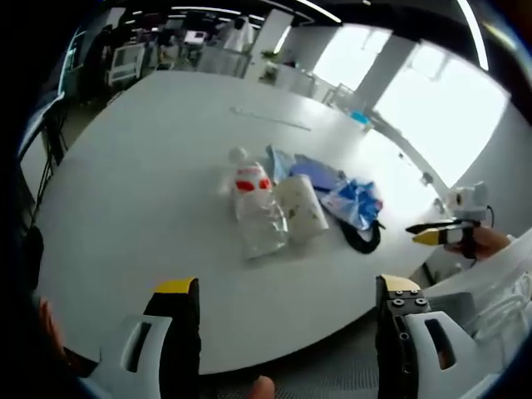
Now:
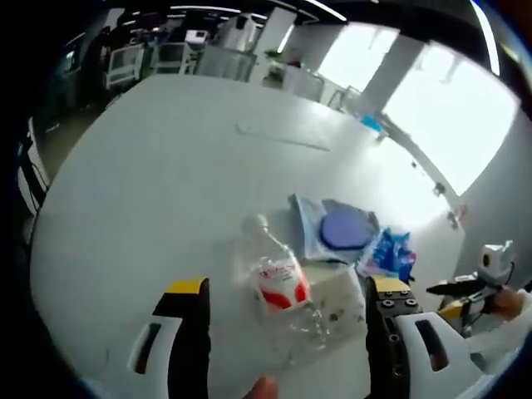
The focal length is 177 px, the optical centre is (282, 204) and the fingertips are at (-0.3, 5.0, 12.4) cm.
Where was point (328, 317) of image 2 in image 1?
[288, 213]
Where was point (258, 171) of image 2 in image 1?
[246, 135]
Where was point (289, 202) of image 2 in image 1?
[267, 152]
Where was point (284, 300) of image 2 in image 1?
[251, 186]
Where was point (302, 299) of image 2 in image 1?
[265, 188]
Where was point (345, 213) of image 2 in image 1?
[315, 166]
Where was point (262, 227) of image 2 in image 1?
[243, 156]
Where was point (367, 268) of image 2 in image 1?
[332, 202]
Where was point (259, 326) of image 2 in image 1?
[233, 223]
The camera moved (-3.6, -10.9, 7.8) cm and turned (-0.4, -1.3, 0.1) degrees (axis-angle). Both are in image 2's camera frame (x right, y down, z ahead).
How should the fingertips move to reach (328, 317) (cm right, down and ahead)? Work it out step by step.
Match in image 1: (288, 213)
Lens distortion: too large to triangulate
Depth by eye ≈ 15.5 cm
Right of the camera ≈ 4.9 cm
Down from the camera ≈ 12.0 cm
Offset = (right, down, depth) - fingertips = (4.9, 12.0, 15.5) - (-0.3, 5.0, 12.4) = (5.2, 7.0, 3.1) cm
Between the fingers? no
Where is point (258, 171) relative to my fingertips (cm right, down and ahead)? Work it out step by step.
Match in image 1: (246, 135)
Lens distortion: too large to triangulate
Depth by eye ≈ 32.5 cm
Right of the camera = (x - centre x) · depth / focal length = (258 - 282) · 32.5 / 177 = -4.4 cm
Down from the camera = (y - centre y) · depth / focal length = (171 - 204) · 32.5 / 177 = -6.1 cm
Offset = (right, down, depth) - fingertips = (-4.4, -6.1, 32.5) - (-0.3, 5.0, 12.4) = (-4.1, -11.1, 20.1) cm
Between the fingers? no
